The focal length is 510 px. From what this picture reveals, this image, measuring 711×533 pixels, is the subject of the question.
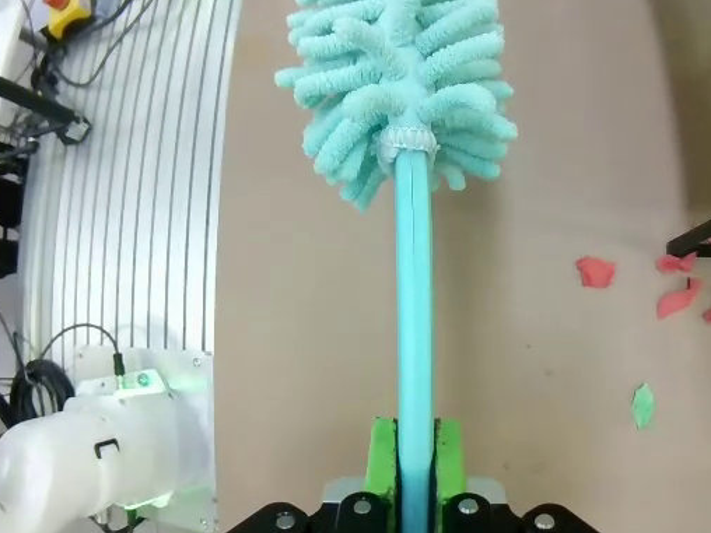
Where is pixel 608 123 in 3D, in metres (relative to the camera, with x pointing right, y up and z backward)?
(0.209, 0.122, -0.375)

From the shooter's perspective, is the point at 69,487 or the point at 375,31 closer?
the point at 375,31

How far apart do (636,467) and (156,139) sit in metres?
0.70

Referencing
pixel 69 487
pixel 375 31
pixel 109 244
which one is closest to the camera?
pixel 375 31

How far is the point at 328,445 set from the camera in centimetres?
41.2

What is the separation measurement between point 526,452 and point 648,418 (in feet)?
0.34

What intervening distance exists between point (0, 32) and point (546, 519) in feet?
3.38

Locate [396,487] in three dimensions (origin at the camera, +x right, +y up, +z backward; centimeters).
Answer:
(1.0, -5.5, -11.7)

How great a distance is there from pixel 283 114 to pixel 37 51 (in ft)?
2.21

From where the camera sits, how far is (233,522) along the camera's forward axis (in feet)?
1.41

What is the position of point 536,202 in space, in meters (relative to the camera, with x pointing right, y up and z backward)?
(0.145, 0.053, -0.385)

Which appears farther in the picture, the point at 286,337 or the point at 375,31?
the point at 286,337

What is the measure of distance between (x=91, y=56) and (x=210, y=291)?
495 millimetres

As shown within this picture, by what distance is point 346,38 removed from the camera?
0.13 m

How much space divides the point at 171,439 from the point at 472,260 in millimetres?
399

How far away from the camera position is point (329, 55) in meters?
0.14

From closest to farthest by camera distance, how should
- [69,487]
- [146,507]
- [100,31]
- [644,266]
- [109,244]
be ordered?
[644,266] → [69,487] → [146,507] → [109,244] → [100,31]

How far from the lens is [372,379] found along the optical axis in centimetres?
40.7

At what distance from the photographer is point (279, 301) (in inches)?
17.24

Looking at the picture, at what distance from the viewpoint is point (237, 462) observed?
43.4 centimetres

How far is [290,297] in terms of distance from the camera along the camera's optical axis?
43.6 cm

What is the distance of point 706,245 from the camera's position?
33.8 centimetres
